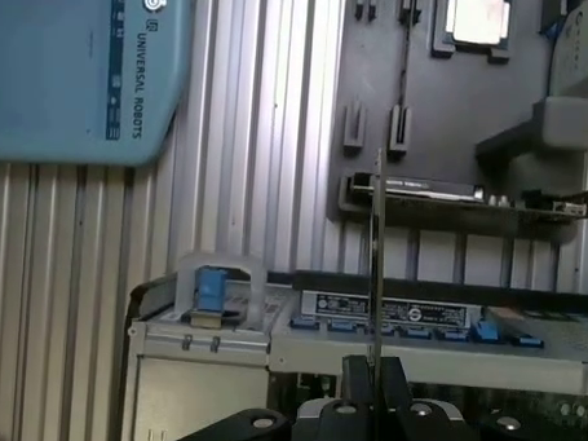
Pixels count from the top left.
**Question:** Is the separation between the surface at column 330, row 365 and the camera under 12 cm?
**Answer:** No

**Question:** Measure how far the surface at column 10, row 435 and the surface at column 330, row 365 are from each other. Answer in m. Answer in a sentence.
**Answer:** A string stretched from the surface at column 10, row 435 to the surface at column 330, row 365 would measure 0.329 m.

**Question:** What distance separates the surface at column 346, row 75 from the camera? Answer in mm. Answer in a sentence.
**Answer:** Measured from the camera, the surface at column 346, row 75 is 412 mm away.

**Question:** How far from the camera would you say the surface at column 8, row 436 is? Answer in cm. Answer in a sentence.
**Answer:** The distance from the camera to the surface at column 8, row 436 is 43.5 cm.

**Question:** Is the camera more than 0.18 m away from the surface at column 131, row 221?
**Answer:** Yes

